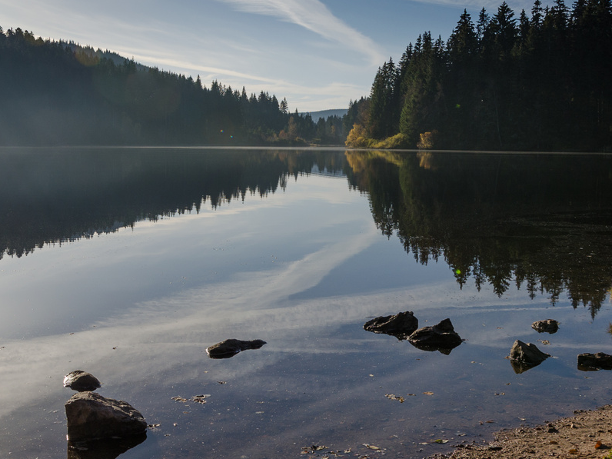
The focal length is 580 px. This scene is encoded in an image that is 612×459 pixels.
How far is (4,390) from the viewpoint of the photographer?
35.5 feet

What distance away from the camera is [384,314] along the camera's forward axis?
16202 mm

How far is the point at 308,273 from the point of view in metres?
21.0

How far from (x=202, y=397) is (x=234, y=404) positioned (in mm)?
652

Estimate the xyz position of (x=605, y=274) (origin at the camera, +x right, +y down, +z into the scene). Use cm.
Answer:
(1013, 148, 2042)

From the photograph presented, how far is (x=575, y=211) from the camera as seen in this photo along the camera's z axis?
35467mm

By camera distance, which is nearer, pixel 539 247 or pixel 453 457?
pixel 453 457

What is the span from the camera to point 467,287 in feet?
62.5

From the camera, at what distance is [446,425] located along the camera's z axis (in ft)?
32.6

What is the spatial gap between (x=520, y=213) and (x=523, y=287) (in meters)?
17.3

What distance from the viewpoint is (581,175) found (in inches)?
2348

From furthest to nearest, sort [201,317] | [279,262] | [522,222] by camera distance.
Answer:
[522,222]
[279,262]
[201,317]

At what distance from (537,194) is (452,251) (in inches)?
875

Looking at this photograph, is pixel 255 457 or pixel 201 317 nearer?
pixel 255 457

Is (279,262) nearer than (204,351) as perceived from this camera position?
No

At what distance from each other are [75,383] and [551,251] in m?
19.8

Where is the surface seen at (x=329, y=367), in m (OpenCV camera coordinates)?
(0.47, 2.88, 12.43)

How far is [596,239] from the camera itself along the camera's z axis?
88.4 ft

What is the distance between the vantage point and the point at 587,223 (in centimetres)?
3135

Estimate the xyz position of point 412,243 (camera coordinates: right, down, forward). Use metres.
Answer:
(4.77, 0.57, 26.54)

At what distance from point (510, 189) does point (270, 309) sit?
1404 inches

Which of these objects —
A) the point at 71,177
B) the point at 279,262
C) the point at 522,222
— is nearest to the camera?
the point at 279,262

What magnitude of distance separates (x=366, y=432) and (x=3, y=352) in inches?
329
